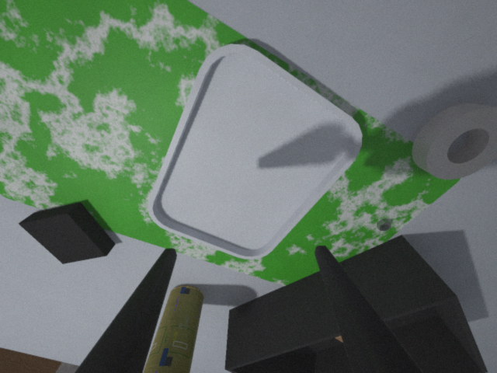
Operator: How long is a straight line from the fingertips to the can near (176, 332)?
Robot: 207 millimetres.
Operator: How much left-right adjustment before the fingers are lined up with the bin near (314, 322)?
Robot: 85 millimetres to the right.
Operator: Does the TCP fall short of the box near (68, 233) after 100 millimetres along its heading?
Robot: No.
